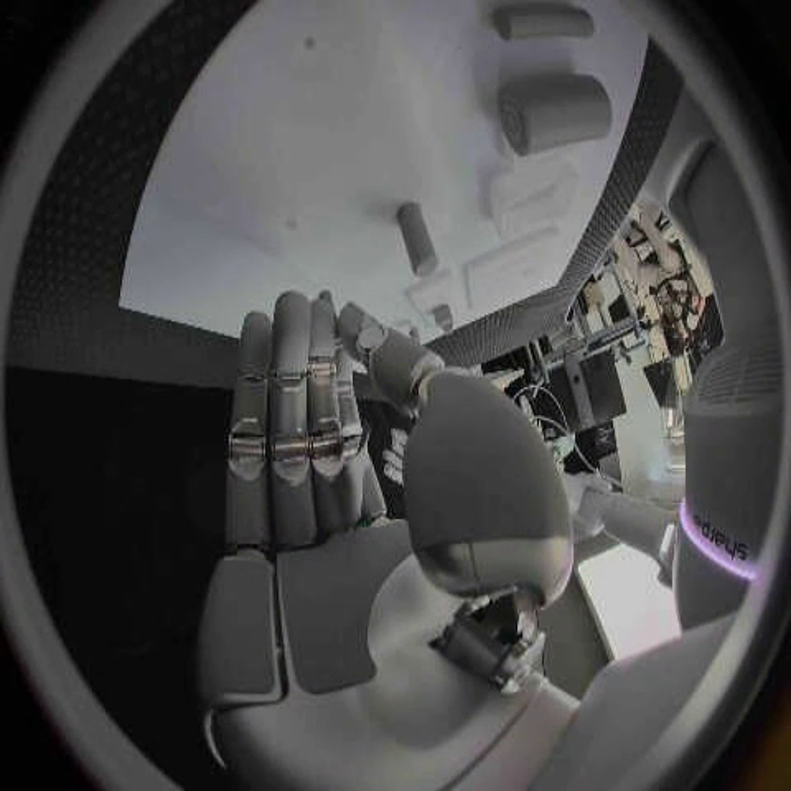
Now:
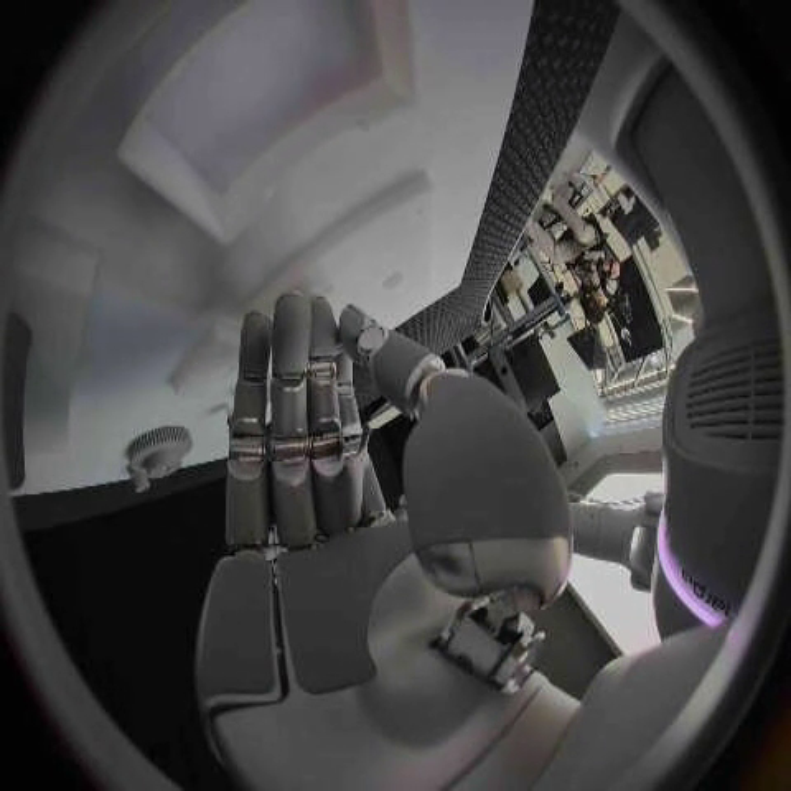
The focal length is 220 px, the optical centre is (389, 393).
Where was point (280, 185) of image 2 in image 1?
[510, 223]
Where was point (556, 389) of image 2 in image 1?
[622, 411]
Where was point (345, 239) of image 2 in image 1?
[518, 249]
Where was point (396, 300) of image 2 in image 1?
[521, 286]
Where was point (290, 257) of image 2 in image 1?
[496, 250]
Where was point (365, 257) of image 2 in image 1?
[520, 259]
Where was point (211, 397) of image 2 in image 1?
[410, 313]
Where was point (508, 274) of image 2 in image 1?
[590, 286]
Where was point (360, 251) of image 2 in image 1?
[520, 255]
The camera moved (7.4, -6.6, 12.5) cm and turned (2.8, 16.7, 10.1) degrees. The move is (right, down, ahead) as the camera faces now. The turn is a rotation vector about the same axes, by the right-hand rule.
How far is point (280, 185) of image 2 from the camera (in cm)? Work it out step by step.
In image 1: (510, 223)
Lens distortion: too large to triangulate
Depth by eye ≈ 6.0 cm
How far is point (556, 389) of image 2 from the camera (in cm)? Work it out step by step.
In image 1: (622, 411)
Lens distortion: too large to triangulate
Depth by eye ≈ 103.7 cm
